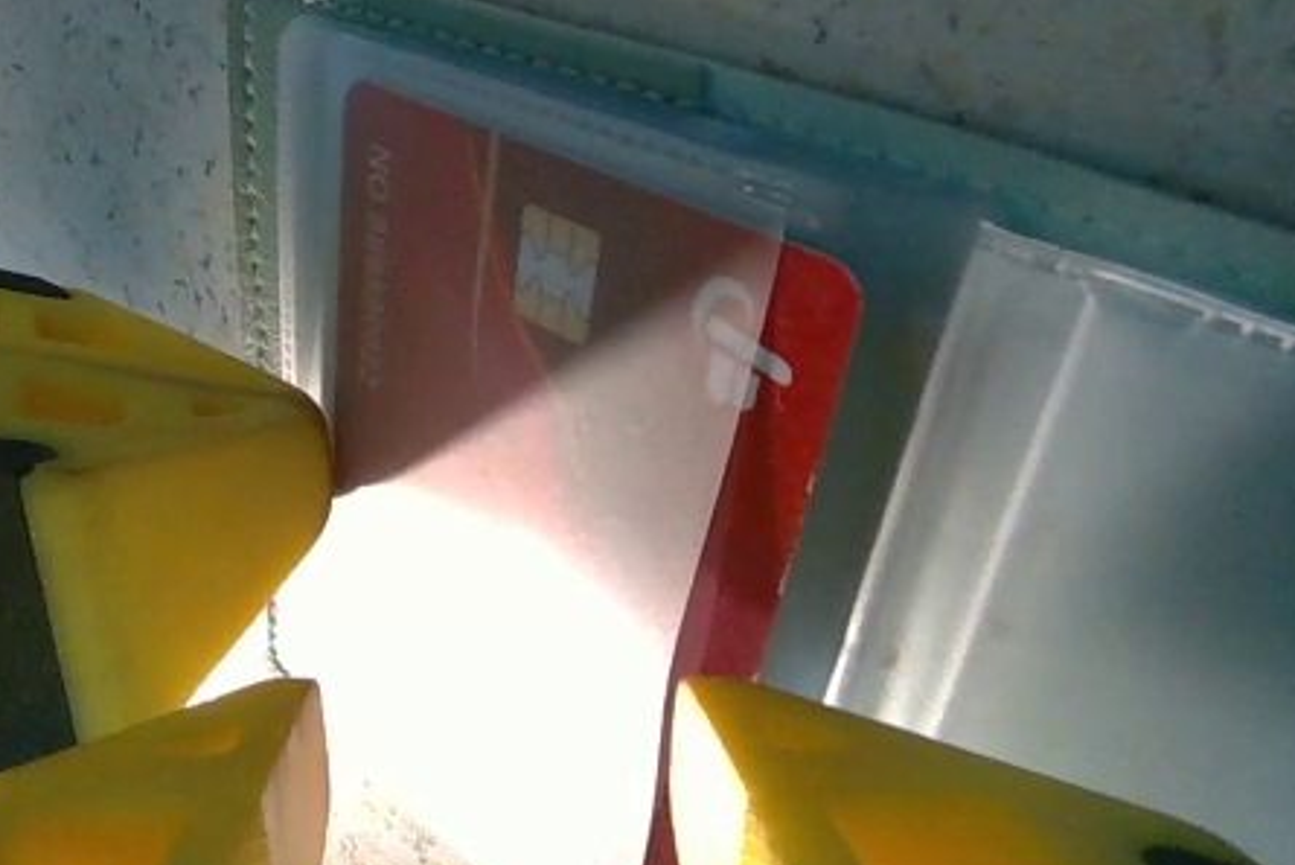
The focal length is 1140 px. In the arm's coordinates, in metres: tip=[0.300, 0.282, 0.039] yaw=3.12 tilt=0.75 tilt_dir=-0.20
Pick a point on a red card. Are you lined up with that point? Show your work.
Red card: pixel (589, 371)
Spot straight below the gripper: (641, 627)
Error right in the picture ≈ -0.007 m
Error up in the picture ≈ 0.025 m
Picture right, in the arm's axes = (cos(yaw), sin(yaw)) = (cos(3.12), sin(3.12)) = (-1.000, 0.022)
Picture up, in the arm's axes = (-sin(yaw), cos(yaw)) = (-0.022, -1.000)
Move = error right * picture right + error up * picture up = -0.007 * (-1.000, 0.022) + 0.025 * (-0.022, -1.000) = (0.006, -0.025) m
Target = tip + move = (0.300, 0.282) + (0.006, -0.025) = (0.306, 0.257) m
Length of the move = sqrt(0.006^2 + (-0.025)^2) = 0.026 m
Lined up (within 0.02 m)? 0.026 >= 0.02, so no
